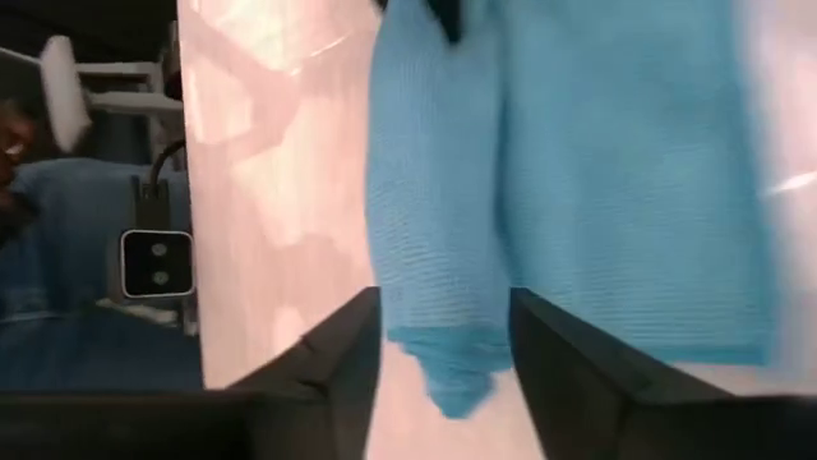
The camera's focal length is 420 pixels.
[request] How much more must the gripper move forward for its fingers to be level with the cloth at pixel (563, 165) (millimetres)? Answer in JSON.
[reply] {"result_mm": 50}
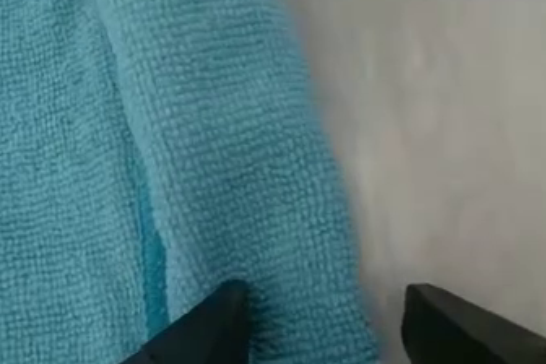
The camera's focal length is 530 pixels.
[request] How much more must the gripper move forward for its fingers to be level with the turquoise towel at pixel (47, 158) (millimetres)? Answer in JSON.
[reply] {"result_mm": 31}
